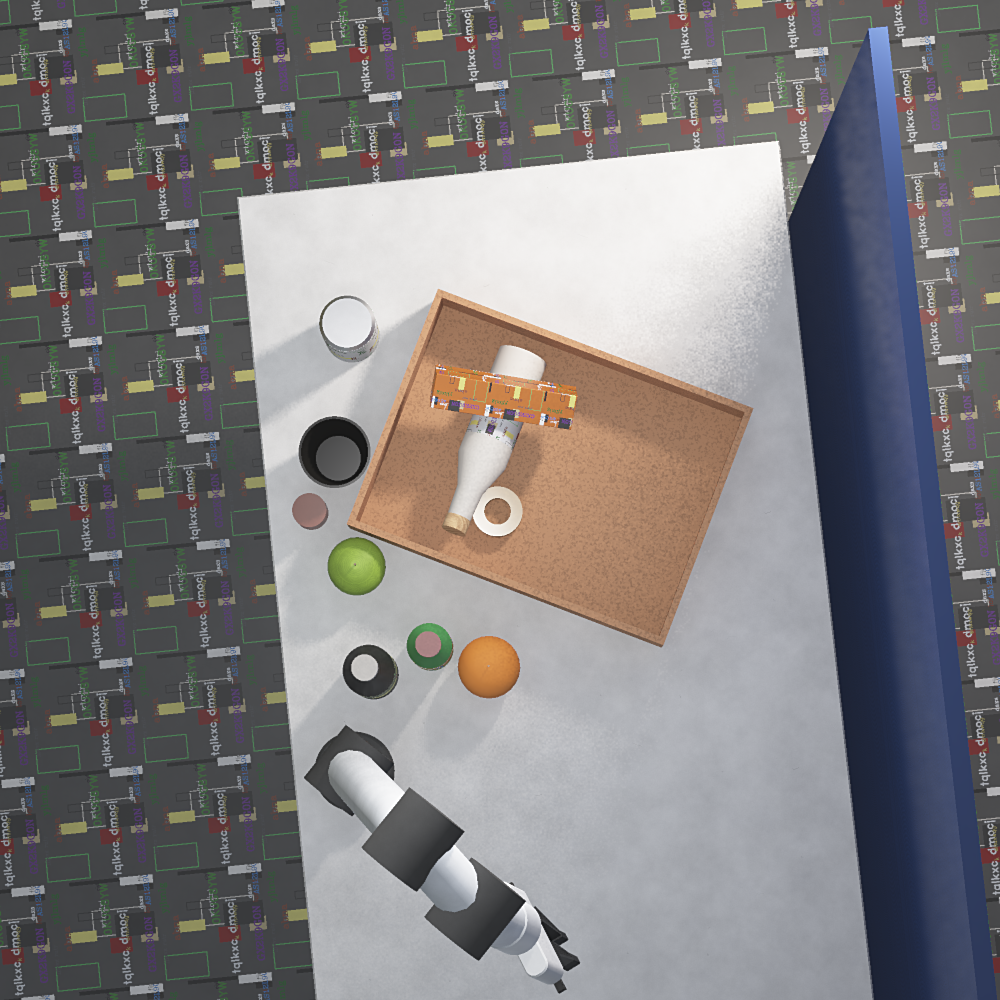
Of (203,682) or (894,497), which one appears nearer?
(894,497)

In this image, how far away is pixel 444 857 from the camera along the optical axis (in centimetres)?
378.2

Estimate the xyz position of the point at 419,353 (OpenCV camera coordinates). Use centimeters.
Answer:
(-9.5, -17.4, 442.5)

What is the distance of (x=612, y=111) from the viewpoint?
5.411 meters

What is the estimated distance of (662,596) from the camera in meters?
4.470

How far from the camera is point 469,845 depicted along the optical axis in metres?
4.452

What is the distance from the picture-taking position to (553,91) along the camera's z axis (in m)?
5.415

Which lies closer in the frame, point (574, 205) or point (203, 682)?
point (574, 205)

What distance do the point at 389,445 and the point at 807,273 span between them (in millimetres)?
795

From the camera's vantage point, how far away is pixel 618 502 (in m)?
4.480

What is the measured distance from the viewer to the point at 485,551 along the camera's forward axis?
447.7 centimetres

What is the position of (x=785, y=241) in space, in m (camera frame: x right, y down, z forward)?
(0.344, -0.312, 4.505)

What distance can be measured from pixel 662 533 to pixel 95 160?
1.333 m

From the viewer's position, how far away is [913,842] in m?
4.364

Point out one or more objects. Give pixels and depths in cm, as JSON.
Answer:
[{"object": "cup", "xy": [334, 452], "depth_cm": 448.8}]

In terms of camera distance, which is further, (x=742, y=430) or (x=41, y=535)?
(x=41, y=535)

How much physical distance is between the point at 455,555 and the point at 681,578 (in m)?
0.279

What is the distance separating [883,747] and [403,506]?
0.676 metres
